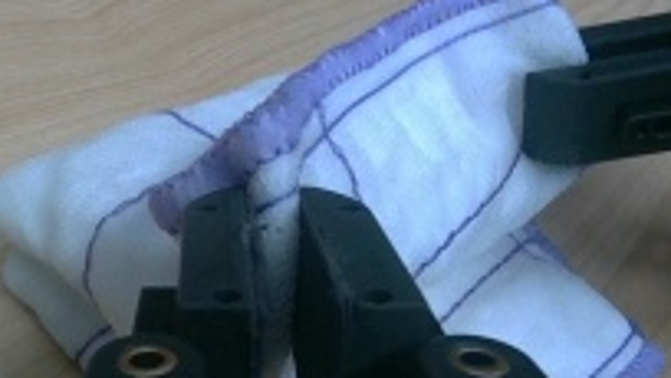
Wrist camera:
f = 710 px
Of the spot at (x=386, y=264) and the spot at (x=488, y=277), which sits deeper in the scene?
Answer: The spot at (x=488, y=277)
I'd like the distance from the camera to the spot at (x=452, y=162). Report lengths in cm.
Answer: ~15.5 cm
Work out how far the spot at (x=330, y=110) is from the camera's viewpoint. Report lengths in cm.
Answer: ~12.3 cm
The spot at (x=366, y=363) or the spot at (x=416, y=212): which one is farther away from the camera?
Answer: The spot at (x=416, y=212)
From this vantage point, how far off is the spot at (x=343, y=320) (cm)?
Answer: ~7.6 cm
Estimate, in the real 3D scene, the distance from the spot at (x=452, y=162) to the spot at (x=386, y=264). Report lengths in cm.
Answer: ~7.3 cm
